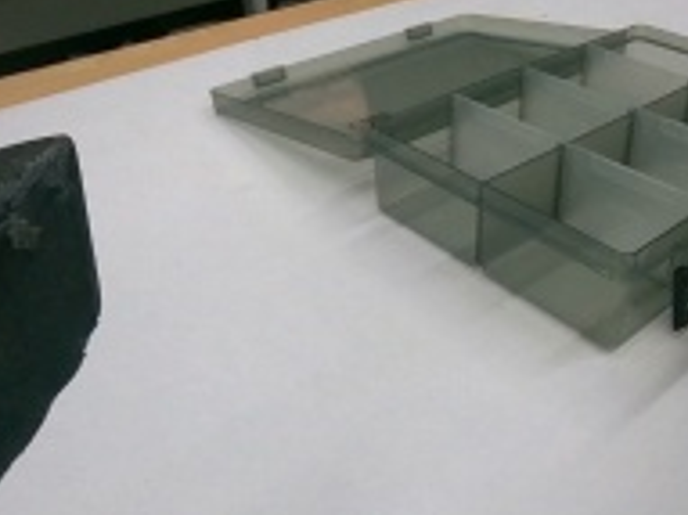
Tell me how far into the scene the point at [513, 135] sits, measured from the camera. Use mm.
Somewhere near 320 mm.
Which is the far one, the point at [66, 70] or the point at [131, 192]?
Probably the point at [66, 70].
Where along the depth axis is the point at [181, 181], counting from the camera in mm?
Looks like 371 mm.
